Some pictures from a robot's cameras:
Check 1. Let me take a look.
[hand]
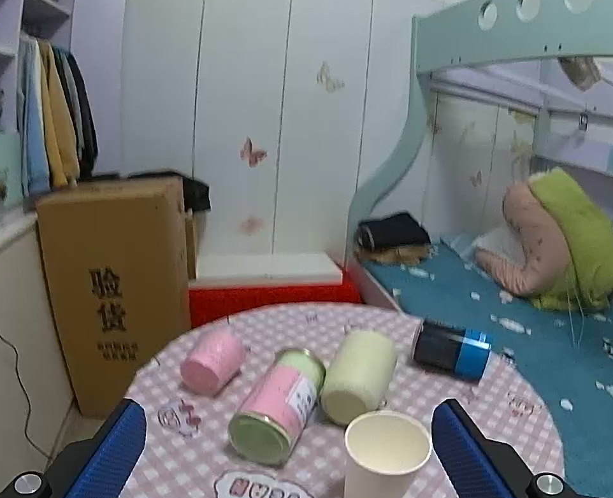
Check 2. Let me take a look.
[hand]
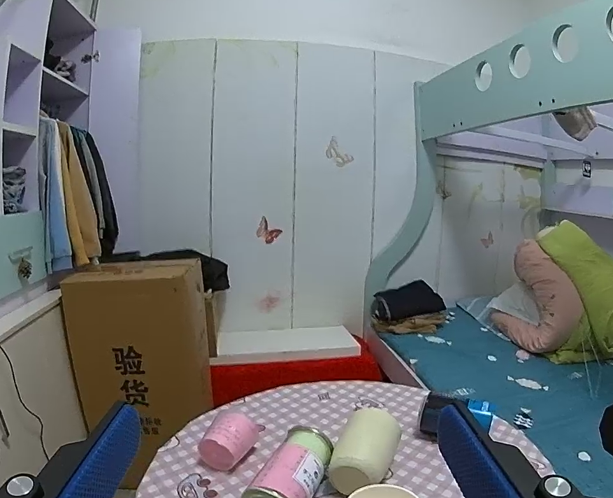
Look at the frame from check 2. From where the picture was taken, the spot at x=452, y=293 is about 211.3 cm away.
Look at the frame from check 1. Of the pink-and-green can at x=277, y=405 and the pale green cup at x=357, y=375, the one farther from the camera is the pale green cup.
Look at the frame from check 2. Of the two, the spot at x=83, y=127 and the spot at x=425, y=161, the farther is the spot at x=425, y=161.
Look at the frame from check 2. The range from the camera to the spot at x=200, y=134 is 179.9 cm.
